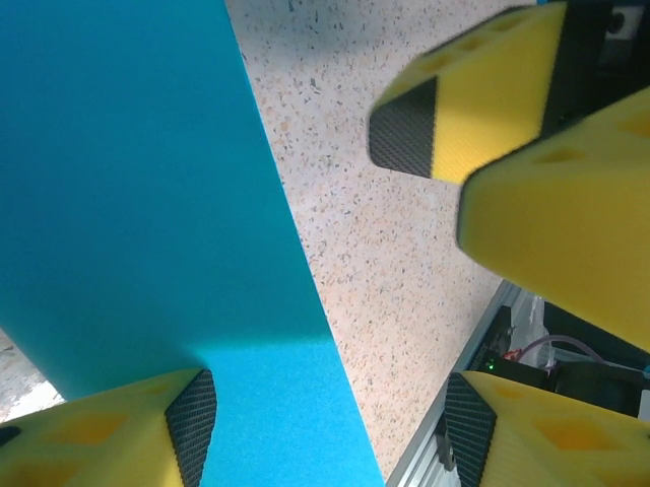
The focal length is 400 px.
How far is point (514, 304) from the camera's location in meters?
0.541

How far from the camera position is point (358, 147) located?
8.36 inches

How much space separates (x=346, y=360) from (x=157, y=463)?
17.7 cm

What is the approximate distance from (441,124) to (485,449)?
3.17 inches

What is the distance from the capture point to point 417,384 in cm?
32.2

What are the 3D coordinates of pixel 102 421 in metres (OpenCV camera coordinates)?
(-0.037, 0.030, 0.065)

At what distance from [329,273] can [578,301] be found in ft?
0.499

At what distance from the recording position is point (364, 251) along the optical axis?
231 millimetres

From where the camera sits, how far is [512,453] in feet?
0.201

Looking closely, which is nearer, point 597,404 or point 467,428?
point 467,428

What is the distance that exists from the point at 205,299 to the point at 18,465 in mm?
39

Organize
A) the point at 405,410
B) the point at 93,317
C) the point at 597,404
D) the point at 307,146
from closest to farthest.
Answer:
the point at 93,317 < the point at 307,146 < the point at 405,410 < the point at 597,404

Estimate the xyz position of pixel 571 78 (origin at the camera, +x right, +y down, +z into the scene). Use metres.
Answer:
(0.071, -0.047, 0.113)

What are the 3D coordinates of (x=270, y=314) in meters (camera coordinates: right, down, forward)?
(-0.012, 0.016, 0.089)

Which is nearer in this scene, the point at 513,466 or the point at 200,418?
the point at 513,466

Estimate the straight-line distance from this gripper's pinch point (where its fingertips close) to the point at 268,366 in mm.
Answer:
15

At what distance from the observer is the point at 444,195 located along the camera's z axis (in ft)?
1.010

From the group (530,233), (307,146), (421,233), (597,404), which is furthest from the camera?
(597,404)

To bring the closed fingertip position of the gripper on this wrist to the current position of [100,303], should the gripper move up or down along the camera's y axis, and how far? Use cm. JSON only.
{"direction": "up", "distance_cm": 2.2}

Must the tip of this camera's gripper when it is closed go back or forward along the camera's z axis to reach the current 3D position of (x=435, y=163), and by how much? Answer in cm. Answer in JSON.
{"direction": "forward", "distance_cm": 2.2}

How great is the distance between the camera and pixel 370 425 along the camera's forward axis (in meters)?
0.268

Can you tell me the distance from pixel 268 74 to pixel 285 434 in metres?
0.131

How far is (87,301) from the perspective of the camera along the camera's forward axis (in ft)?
0.265

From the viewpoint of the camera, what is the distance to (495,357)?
429 millimetres

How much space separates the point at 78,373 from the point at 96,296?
0.062ft

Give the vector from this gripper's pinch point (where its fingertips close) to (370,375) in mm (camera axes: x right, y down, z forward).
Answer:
(28, 53, 165)

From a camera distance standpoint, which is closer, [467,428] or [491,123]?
[467,428]
